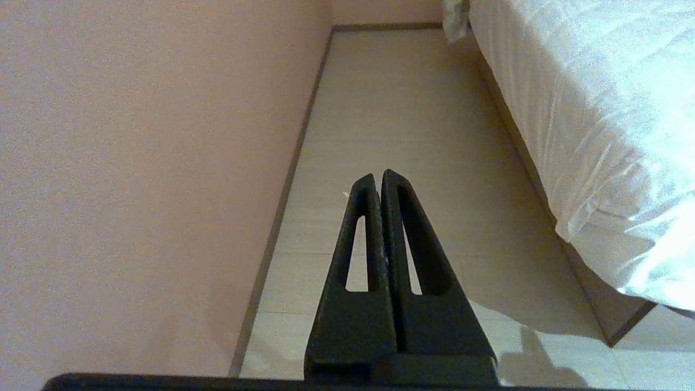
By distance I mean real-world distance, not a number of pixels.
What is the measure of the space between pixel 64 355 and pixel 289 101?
0.99m

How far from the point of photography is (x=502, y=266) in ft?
3.18

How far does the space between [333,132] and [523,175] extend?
73.1 centimetres

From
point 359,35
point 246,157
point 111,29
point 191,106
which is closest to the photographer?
point 111,29

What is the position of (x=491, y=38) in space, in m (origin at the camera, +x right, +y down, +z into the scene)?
(0.498, -0.556, 1.214)

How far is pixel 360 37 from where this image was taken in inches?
84.37

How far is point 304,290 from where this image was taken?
0.95 meters

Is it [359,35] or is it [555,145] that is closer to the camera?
[555,145]

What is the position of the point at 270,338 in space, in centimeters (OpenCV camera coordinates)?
(-18.6, 33.8, 86.4)

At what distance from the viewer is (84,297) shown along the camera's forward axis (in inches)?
15.26

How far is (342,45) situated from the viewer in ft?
6.81

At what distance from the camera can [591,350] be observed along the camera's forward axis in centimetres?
79.8

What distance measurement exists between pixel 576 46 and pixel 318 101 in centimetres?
110.5

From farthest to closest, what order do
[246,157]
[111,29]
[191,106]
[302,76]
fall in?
[302,76] > [246,157] > [191,106] > [111,29]

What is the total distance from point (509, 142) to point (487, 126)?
12.0 cm

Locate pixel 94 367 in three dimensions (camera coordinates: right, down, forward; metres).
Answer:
(-0.287, 0.191, 0.402)

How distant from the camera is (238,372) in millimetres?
797

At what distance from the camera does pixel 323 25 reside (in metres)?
1.86

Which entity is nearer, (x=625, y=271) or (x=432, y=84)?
(x=625, y=271)

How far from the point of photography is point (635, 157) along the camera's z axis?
495mm

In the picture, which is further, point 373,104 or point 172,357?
point 373,104

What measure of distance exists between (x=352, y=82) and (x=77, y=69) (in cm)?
147.7

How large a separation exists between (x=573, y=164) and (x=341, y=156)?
33.19 inches
